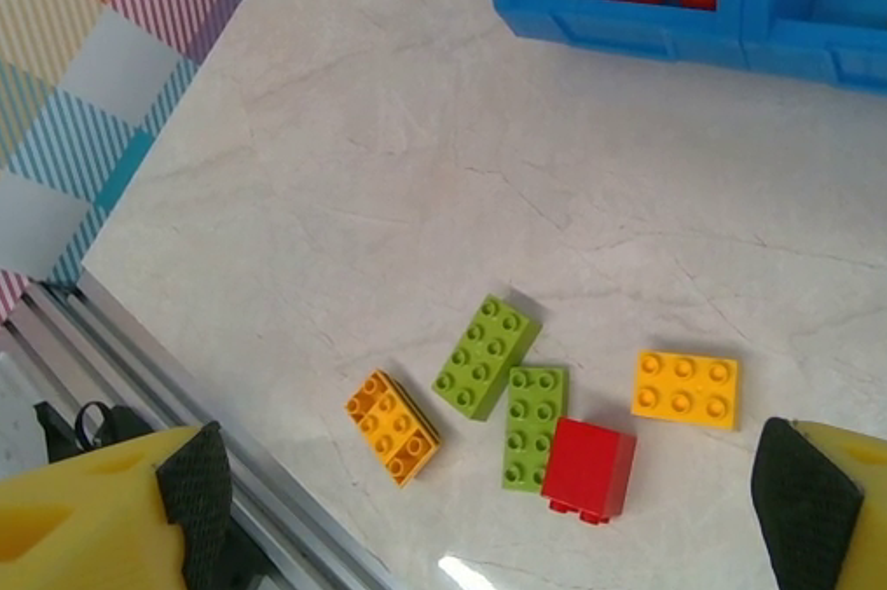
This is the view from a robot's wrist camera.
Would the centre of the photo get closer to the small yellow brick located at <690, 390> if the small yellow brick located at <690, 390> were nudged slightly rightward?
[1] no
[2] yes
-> [1]
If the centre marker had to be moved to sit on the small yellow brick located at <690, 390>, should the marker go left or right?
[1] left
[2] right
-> [2]
